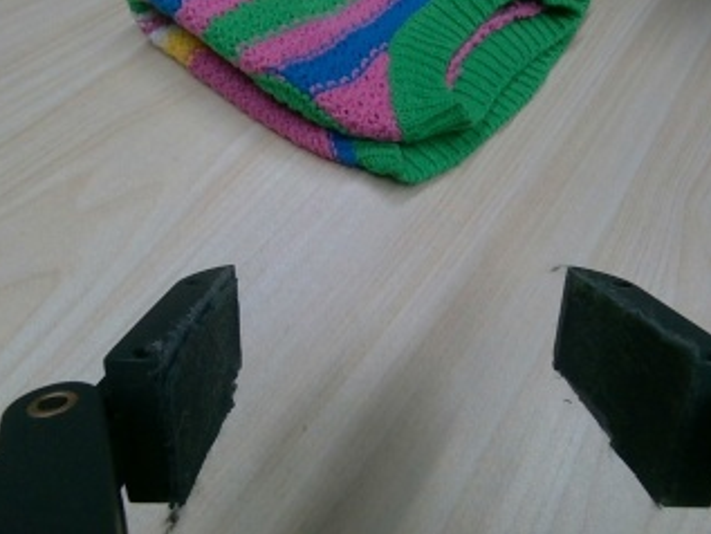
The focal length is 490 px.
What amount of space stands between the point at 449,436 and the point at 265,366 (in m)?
0.055

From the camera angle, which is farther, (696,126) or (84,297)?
(696,126)

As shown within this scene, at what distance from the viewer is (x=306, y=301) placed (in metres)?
0.148

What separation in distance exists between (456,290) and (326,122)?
70 millimetres

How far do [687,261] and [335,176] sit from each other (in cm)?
12.4

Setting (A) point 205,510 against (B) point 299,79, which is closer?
(A) point 205,510

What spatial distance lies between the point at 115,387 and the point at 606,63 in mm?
226

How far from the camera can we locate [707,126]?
196 millimetres

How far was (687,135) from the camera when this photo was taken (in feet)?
0.632

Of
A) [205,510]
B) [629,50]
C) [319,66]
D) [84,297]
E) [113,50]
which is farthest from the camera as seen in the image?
[629,50]

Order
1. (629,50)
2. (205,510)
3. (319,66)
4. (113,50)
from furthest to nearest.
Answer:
(629,50) → (113,50) → (319,66) → (205,510)

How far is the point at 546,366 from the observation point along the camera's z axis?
144 mm

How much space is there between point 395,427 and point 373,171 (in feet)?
0.276

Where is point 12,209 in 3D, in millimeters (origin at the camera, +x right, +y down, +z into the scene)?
(-110, -18, 155)

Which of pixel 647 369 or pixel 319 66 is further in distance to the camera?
pixel 319 66

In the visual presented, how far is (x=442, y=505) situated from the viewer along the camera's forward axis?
0.411 ft

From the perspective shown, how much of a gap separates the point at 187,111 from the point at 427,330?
0.386 ft

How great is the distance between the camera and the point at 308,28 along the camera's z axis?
0.175 m

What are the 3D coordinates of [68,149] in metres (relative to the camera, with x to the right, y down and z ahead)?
(-0.099, -0.041, 0.167)

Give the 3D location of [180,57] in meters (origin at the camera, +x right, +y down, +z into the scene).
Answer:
(-0.067, -0.080, 0.185)

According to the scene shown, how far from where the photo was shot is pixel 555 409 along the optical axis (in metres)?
0.139

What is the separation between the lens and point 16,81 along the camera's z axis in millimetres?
179

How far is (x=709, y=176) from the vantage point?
0.184 m
